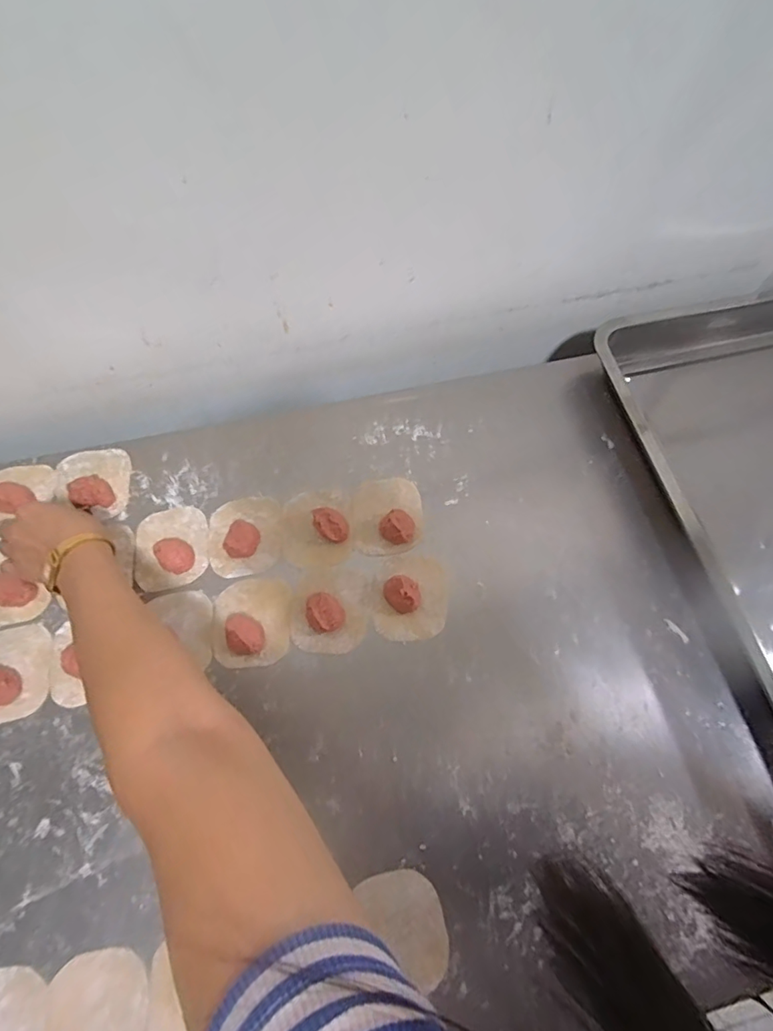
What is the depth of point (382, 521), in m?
0.52
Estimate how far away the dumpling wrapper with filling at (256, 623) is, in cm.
48.5
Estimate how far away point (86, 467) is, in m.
0.53
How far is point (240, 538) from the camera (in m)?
0.51
